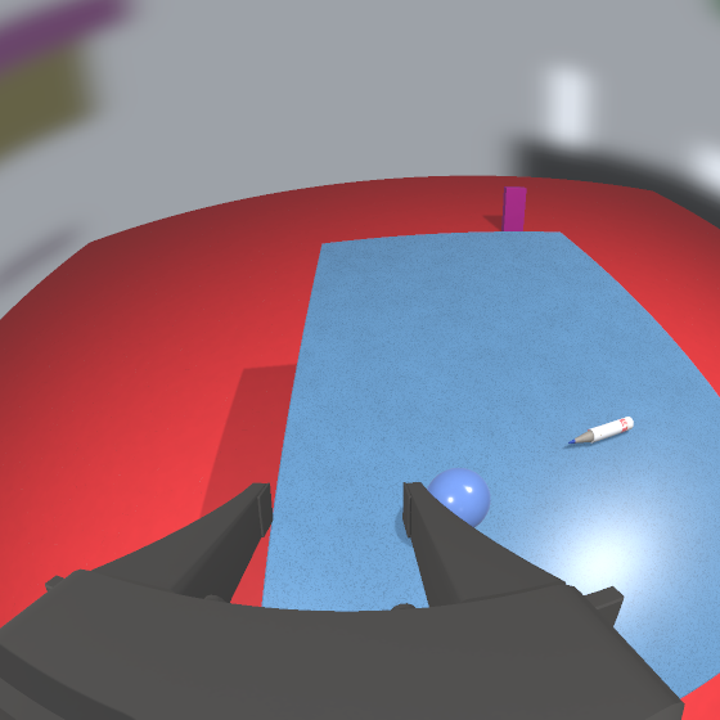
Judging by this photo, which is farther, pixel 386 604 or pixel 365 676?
pixel 386 604

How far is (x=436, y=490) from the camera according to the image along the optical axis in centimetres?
31.9

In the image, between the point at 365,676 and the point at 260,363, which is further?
the point at 260,363

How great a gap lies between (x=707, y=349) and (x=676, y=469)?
1.720 m

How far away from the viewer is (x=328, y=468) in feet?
1.372

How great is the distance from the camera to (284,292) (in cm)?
204.0

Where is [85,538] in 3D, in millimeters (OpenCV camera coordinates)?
(-976, 633, 911)

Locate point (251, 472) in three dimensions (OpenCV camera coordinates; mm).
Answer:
(-360, 373, 1120)

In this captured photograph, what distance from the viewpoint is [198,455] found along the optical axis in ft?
3.896

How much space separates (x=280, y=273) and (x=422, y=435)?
201.6cm

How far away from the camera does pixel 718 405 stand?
382 mm

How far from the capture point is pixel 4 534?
0.867 m

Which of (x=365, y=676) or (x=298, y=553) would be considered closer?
(x=365, y=676)

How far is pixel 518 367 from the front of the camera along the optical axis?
1.688 ft

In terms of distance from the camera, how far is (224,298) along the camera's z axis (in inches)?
81.98

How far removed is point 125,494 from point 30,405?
1208 millimetres

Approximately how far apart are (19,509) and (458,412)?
70.25 inches
